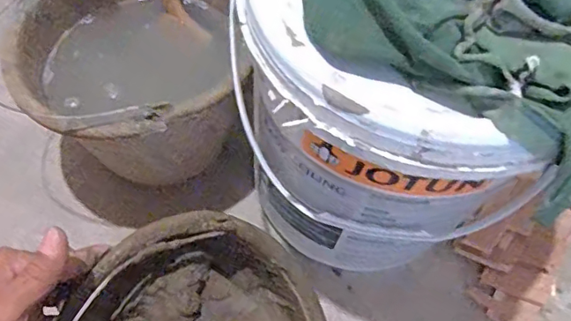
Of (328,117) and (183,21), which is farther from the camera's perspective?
(183,21)

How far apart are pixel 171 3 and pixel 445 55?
0.42 metres

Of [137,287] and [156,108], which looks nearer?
[137,287]

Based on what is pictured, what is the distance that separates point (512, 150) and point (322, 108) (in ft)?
0.41

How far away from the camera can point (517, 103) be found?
0.34 metres

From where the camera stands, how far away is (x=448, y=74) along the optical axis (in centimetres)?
35.5

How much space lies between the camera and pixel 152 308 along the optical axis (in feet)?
1.39

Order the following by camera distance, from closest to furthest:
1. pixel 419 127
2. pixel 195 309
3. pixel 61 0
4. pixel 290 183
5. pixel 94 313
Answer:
pixel 419 127 < pixel 94 313 < pixel 195 309 < pixel 290 183 < pixel 61 0

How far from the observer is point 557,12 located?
349 mm

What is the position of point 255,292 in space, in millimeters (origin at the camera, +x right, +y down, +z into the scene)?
(-30, 127, 492)

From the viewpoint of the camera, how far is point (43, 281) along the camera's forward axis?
12.42 inches

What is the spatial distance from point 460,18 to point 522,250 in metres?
0.38

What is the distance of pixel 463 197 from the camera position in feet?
1.47

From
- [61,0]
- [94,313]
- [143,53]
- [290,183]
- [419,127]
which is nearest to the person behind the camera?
[419,127]

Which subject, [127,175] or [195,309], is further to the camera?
[127,175]

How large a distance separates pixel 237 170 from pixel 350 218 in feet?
0.80

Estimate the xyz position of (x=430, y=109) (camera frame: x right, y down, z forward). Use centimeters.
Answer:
(9.5, -3.3, 36.0)

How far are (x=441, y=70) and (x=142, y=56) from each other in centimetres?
43.0

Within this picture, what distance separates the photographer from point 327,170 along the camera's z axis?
0.45 meters

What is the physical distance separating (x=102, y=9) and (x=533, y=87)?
1.659 ft

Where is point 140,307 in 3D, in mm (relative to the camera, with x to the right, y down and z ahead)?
(-122, 123, 418)

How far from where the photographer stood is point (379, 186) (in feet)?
1.42

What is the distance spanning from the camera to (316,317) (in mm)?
494
